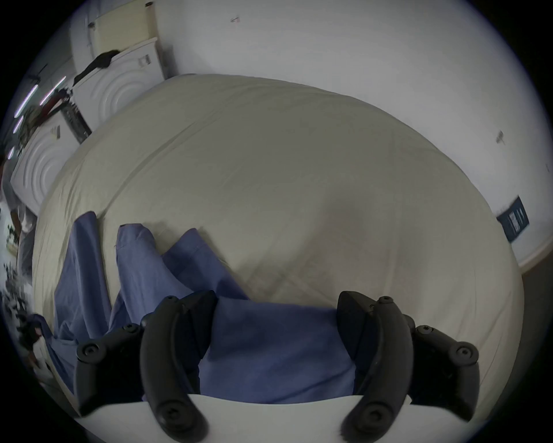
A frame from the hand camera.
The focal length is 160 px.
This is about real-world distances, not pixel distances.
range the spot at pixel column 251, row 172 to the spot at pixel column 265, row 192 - 0.032m
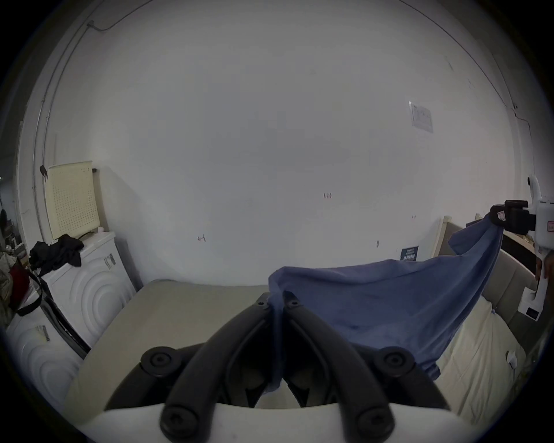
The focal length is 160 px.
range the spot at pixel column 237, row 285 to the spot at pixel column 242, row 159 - 0.662m
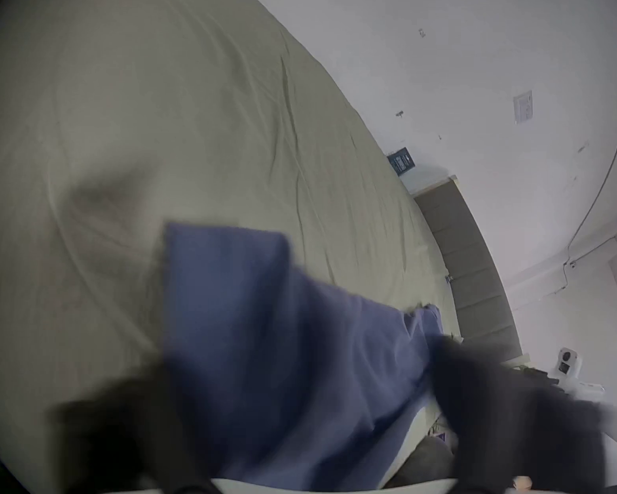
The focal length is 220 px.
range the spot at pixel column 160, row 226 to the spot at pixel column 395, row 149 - 1.329m
